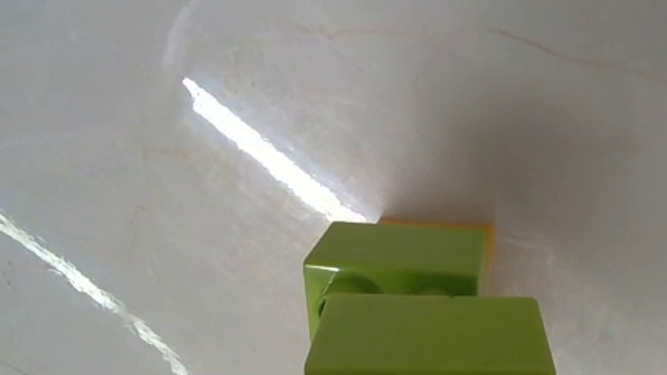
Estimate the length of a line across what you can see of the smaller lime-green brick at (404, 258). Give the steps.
True size ~ 4.0 cm
Edge pixels: (304, 281), (491, 240)
Size in the image = sqrt((491 - 304)**2 + (281 - 240)**2) = 191 px
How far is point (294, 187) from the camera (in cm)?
16.7
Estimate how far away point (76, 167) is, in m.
0.18
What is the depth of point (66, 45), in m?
0.16
